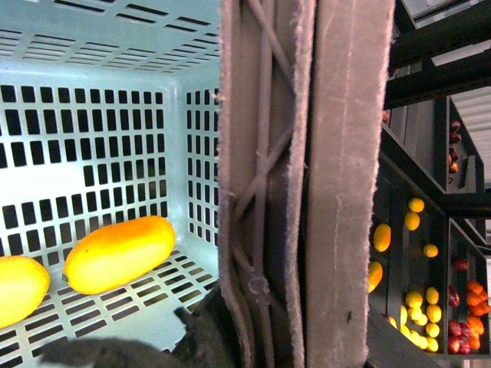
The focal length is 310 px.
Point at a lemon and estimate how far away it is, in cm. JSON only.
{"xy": [18, 288], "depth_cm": 24.0}
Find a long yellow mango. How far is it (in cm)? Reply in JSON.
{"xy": [118, 252], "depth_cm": 28.4}
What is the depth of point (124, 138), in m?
0.316
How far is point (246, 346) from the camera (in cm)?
7.6
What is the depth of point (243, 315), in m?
0.077
